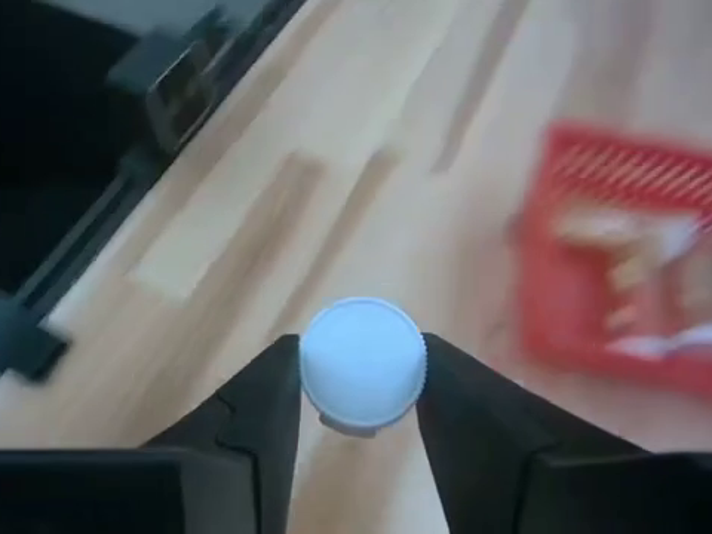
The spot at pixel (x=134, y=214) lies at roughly 25.2 cm from the camera.
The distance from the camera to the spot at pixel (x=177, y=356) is 22.6 cm.
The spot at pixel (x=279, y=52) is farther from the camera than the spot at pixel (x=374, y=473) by 10.1 cm.
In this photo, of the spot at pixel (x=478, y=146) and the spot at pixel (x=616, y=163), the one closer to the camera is the spot at pixel (x=616, y=163).
